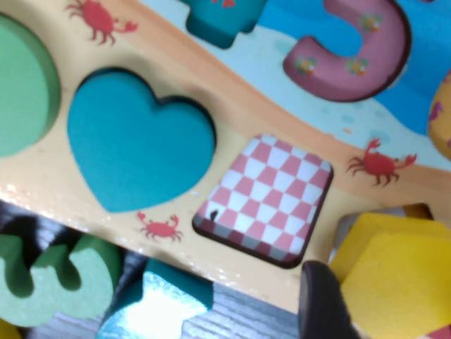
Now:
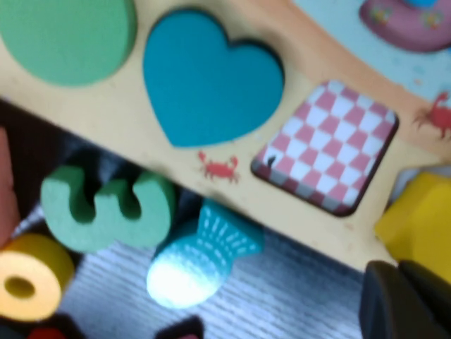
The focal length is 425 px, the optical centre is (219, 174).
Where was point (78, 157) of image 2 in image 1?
[13, 225]
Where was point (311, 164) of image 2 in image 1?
[254, 216]
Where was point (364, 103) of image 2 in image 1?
[299, 153]
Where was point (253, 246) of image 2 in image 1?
[201, 308]
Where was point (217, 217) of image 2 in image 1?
[161, 281]
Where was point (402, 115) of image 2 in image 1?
[336, 163]
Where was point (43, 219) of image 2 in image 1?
out of view
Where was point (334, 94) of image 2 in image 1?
[269, 146]
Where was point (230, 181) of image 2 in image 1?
[173, 239]
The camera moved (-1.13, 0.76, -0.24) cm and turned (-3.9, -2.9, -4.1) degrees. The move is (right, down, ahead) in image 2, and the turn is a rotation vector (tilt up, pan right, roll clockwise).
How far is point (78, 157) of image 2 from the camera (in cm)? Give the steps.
Match in image 1: (13, 225)
Lens distortion: small
Corrected for the turn = (13, 225) rotated by (3.9, 2.9, 4.1) degrees = (38, 181)
Shift in x = 38 - 78 = -40 px
Pixels from centre = 38 - 219 = -181 px
Depth = (focal length * move right - pixels from centre * move ahead) / shift = (425 * (-1.13) - (-181) * (-0.24)) / (-40) = (-480.25 - 43.44) / (-40) = -523.69 / (-40) = 13.1 cm
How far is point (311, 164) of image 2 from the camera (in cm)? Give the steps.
Match in image 1: (254, 216)
Lens distortion: small
Corrected for the turn = (254, 216) rotated by (3.9, 2.9, 4.1) degrees = (273, 190)
Shift in x = 273 - 311 = -38 px
Pixels from centre = 273 - 219 = 54 px
Depth = (focal length * move right - pixels from centre * move ahead) / shift = (425 * (-1.13) - 54 * (-0.24)) / (-38) = (-480.25 - (-12.96)) / (-38) = -467.29 / (-38) = 12.3 cm
